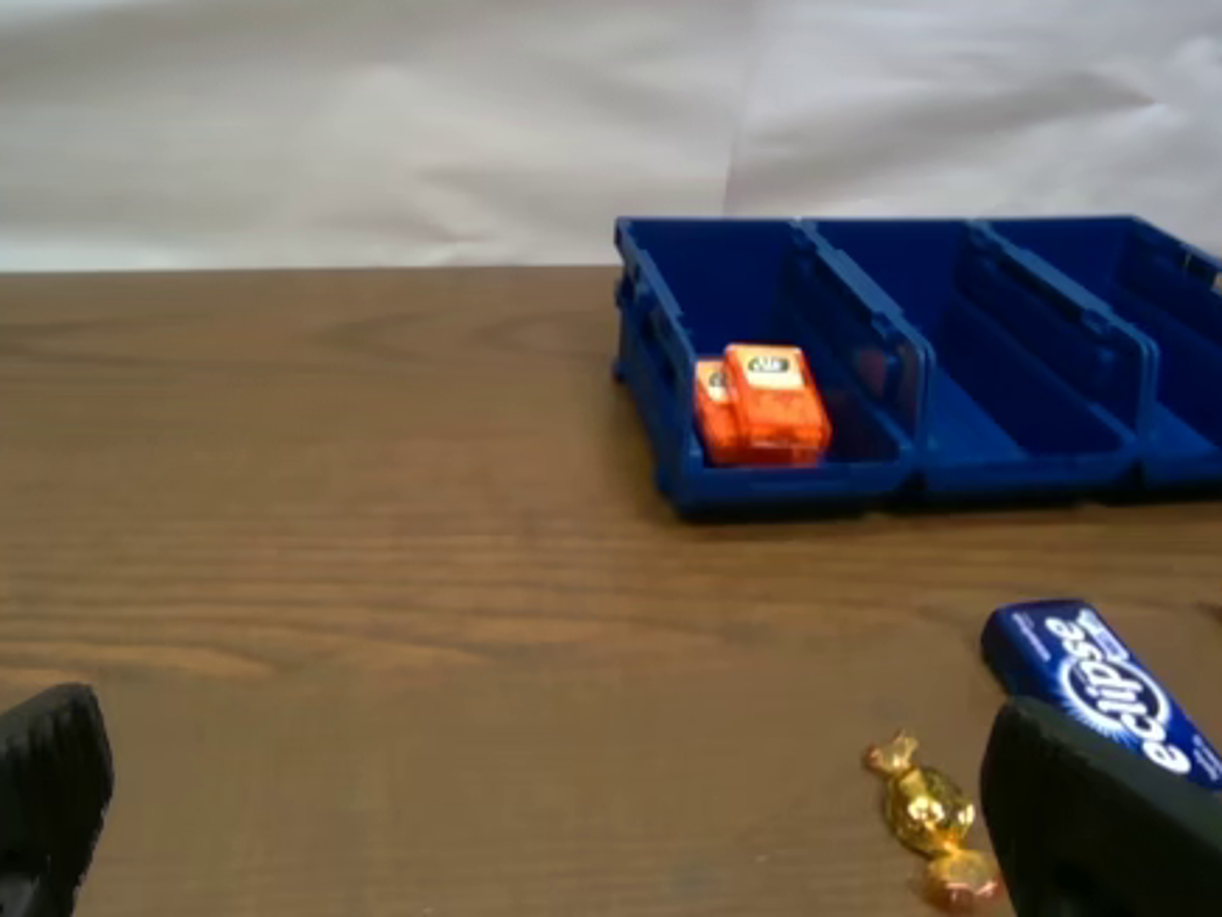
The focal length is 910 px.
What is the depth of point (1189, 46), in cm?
56.8
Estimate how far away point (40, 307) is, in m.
0.543
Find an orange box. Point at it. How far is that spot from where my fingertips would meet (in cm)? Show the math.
Where the fingertips would meet: at (529, 751), depth ≈ 9.6 cm
Orange box: at (786, 430), depth ≈ 38.2 cm
Forward = object depth - fingertip depth = 38.2 - 9.6 = 28.6 cm
Right of the fingertips ≈ 10.9 cm
Down from the fingertips ≈ -2.9 cm
Total distance = √(forward² + right² + down²) = √(28.6² + 10.9² + (-2.9)²) = 30.7 cm
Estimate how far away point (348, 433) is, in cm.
44.2
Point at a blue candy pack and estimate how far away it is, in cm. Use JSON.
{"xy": [1060, 660], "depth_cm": 30.0}
